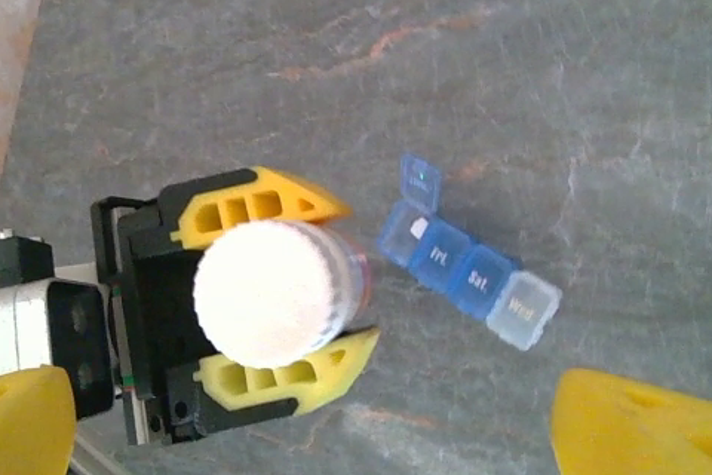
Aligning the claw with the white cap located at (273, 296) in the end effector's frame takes 1.1 cm left and 2.6 cm down.
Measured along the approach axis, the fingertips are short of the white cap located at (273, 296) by 6.1 cm.
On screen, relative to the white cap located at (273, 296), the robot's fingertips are lower.
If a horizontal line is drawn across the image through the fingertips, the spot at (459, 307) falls above it.
